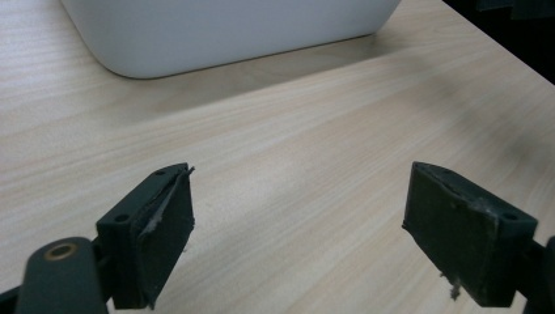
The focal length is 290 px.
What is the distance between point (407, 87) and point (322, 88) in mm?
105

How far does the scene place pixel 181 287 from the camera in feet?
0.413

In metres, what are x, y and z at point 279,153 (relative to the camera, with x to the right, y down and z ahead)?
(0.001, -0.002, 0.186)

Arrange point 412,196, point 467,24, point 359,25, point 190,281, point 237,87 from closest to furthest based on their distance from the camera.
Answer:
1. point 412,196
2. point 190,281
3. point 237,87
4. point 359,25
5. point 467,24

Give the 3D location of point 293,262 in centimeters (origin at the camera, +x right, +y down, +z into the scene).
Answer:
(0.8, 5.5, 14.9)

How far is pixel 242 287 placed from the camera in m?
0.134

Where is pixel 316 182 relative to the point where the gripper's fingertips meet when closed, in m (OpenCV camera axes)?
(0.015, 0.009, 0.068)

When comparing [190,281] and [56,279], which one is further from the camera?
[190,281]

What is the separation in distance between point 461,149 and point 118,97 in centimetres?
27.7

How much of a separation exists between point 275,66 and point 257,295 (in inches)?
6.88

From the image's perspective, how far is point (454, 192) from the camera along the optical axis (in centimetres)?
7.4

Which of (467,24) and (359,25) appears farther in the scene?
(467,24)

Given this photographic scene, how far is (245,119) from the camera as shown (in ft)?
0.633

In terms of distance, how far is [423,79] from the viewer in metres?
0.306

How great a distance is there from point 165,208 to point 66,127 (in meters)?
0.115

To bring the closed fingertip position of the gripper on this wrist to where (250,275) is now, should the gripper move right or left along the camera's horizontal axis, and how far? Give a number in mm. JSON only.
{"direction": "left", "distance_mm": 23}

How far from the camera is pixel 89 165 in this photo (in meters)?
0.143

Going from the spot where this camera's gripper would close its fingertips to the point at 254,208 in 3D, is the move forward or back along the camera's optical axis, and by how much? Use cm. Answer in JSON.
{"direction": "forward", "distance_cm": 4.5}

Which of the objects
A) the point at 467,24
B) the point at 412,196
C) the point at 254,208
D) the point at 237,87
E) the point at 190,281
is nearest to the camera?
the point at 412,196

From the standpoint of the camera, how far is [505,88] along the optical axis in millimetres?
365

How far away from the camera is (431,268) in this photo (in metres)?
0.173

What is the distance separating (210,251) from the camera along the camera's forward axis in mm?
138

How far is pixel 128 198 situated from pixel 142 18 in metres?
0.116

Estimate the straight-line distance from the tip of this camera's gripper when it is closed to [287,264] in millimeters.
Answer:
59

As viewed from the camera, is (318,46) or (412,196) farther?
(318,46)

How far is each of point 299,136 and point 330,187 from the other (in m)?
0.042

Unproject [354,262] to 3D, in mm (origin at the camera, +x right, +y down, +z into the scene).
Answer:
(43, 59, 159)
